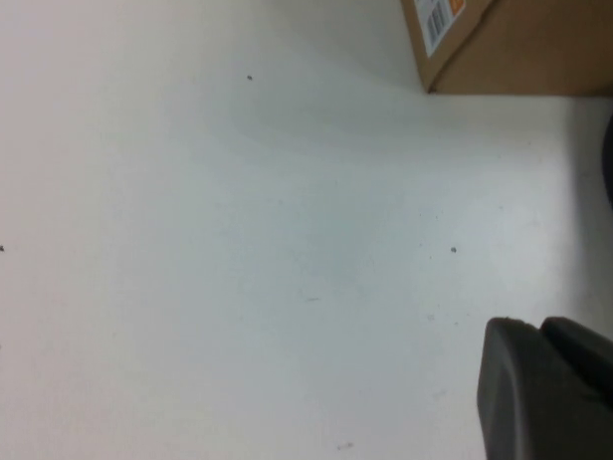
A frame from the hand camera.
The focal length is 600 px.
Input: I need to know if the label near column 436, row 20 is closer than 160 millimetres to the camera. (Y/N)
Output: N.
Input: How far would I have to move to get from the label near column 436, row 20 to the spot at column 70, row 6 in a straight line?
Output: 218 millimetres.
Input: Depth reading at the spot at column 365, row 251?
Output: 343 millimetres.
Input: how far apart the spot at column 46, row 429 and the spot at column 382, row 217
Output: 206 millimetres.
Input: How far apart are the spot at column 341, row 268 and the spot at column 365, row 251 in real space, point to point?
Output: 18 millimetres.
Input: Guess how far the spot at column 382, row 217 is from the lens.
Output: 354 millimetres.
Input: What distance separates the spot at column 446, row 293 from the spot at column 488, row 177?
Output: 87 millimetres.
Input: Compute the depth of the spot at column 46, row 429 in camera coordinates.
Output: 270 millimetres.
